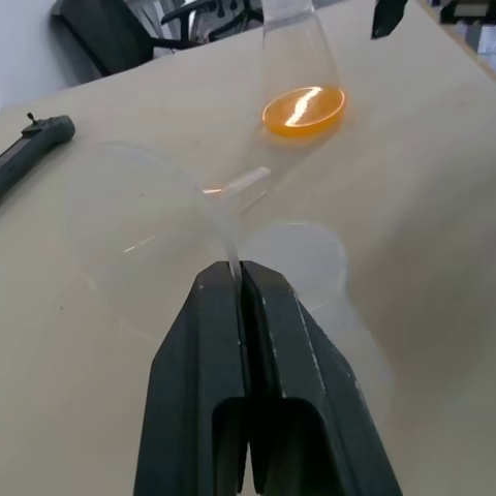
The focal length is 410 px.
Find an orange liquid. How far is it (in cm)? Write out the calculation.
Pixel: (302, 113)
Opposite edges: (264, 122), (345, 101)
Apparent size = sqrt((345 - 264)^2 + (122 - 101)^2) = 84 px
Actual size ≈ 9.2 cm
Depth = focal length * actual size / apparent size = 410 * 9.2 / 84 = 44.9 cm
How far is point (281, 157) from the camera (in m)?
0.43
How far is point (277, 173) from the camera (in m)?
0.42
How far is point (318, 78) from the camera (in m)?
0.50
